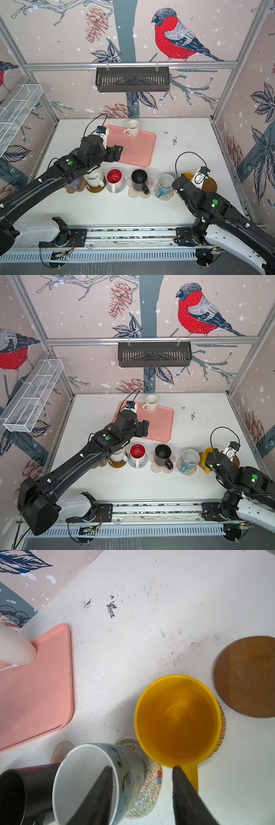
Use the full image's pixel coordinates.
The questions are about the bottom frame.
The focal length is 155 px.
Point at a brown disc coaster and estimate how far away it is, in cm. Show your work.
Position in the image: (263, 676)
Endpoints: (262, 635), (262, 717)
Size in pixels = 717 - 635 = 82 px
Actual size ≈ 10.9 cm
Depth = focal length · actual size / size in pixels = 155 · 10.9 / 82 = 20.6 cm
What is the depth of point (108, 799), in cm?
8.1
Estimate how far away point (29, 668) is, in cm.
43.4
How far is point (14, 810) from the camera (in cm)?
22.9
